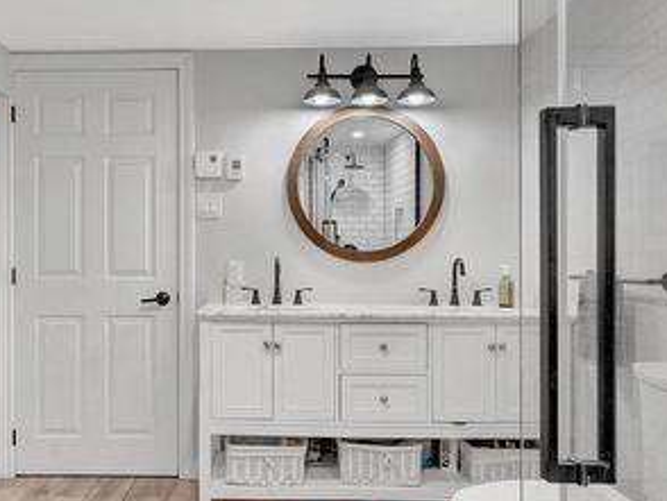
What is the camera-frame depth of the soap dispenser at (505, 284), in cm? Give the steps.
Edges: (506, 265), (505, 308)
Real span across the line of sight: about 20.3 cm
Span in the image = sqrt((506 - 505)^2 + (308 - 265)^2) = 43 px
Focal length: about 660 px
Distance = focal length * real span / span in the image = 660 * 20.3 / 43 = 311.6 cm
